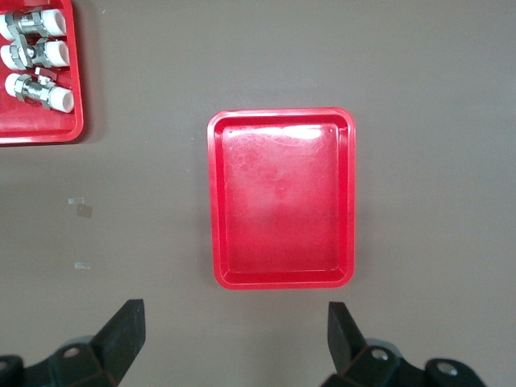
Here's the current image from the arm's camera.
What's the range from the camera to the red tray seen at 282,164, in centimeters? Answer: 58.9 cm
To point my fingers straight at the red tray seen at 282,164, up or down in my image? Answer: up
how much left or right till im lined up with the red tray seen at 282,164
(Unit: centimeters) Answer: 5.7 cm to the right
